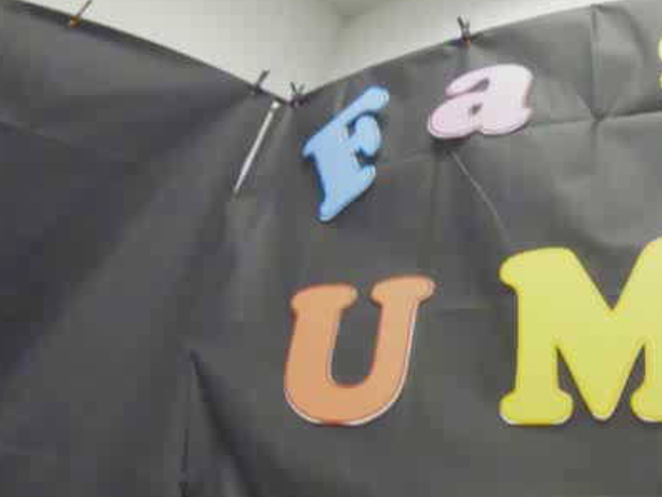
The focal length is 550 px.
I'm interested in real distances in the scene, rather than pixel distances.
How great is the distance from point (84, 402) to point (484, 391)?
0.809m

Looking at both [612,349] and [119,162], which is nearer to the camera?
[612,349]

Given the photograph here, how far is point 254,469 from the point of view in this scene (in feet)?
3.303

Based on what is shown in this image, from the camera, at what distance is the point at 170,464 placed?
3.632 feet

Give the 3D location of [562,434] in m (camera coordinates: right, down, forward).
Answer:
(0.320, 0.290, 0.673)

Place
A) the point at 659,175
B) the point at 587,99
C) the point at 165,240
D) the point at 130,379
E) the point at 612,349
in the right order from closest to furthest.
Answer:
the point at 612,349, the point at 659,175, the point at 587,99, the point at 130,379, the point at 165,240

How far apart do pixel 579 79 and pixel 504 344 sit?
626 mm

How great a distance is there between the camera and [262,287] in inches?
47.85

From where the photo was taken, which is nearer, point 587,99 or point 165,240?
point 587,99

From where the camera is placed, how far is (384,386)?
90.5cm

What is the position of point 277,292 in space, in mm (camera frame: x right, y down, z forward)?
(-114, 100, 1188)

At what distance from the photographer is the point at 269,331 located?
1.145m

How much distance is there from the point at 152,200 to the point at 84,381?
472 mm

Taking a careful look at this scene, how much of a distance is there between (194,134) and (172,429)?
803 millimetres

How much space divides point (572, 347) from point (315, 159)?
855mm

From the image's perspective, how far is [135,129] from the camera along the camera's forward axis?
1263mm

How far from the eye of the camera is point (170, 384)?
1173 mm

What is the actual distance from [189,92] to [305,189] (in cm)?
48.1

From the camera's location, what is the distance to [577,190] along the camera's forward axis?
0.851 meters

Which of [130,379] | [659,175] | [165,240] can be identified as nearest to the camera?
[659,175]

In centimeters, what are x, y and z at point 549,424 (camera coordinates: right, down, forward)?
(30.7, 27.9, 69.4)

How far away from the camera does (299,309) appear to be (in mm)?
1128
